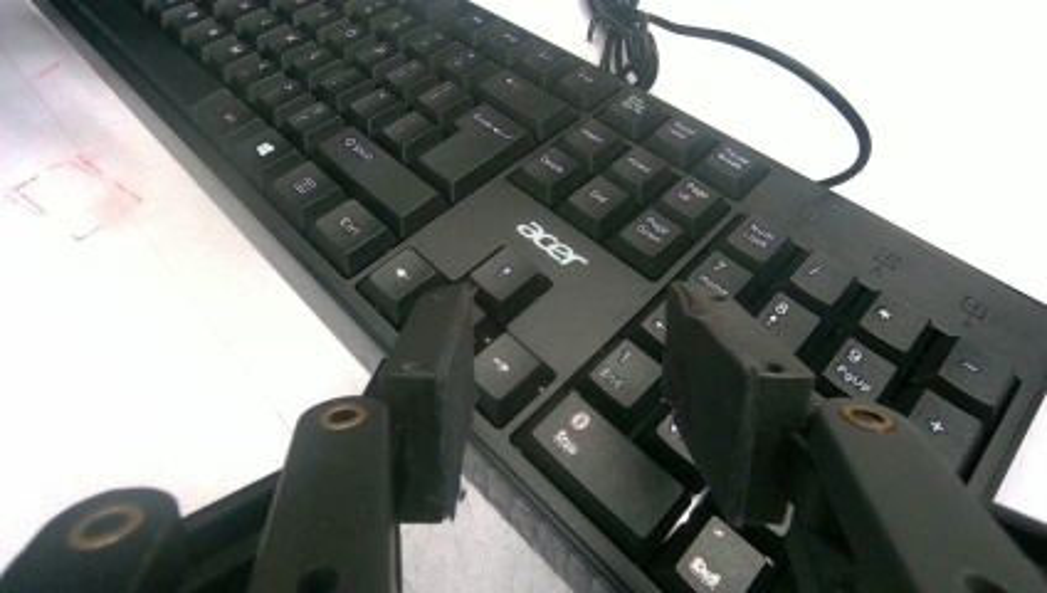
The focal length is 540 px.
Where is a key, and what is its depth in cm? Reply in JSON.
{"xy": [576, 448], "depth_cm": 11.5}
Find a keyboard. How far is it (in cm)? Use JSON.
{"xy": [438, 154], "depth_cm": 16.7}
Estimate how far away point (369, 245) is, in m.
0.149
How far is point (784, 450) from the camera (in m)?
0.071
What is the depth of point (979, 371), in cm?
12.3
